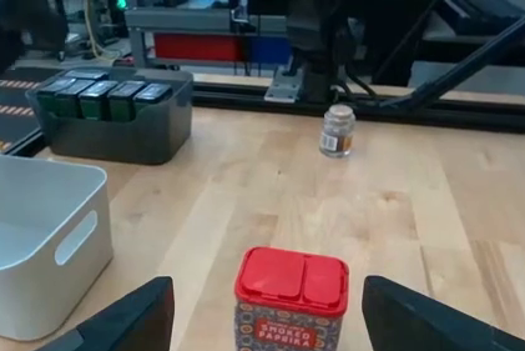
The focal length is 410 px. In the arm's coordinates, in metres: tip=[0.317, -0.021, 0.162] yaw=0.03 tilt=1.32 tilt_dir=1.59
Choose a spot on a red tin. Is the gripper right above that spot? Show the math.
Red tin: pixel (291, 316)
Going straight down, the gripper lands: below the image
Gap right in the image ≈ 0.028 m
Gap up in the image ≈ 0.085 m
Image right, in the arm's axes = (cos(yaw), sin(yaw)) = (cos(0.03), sin(0.03)) = (1.000, 0.030)
Image up, in the arm's axes = (-sin(yaw), cos(yaw)) = (-0.030, 1.000)
Move = gap right × image right + gap up × image up = 0.028 × (1.000, 0.030) + 0.085 × (-0.030, 1.000) = (0.025, 0.086) m
Goal = tip + move = (0.317, -0.021) + (0.025, 0.086) = (0.342, 0.065) m
Distance to move = √(0.025² + 0.086²) = 0.090 m
Lined up (within 0.02 m)? 0.090 ≥ 0.02, so no
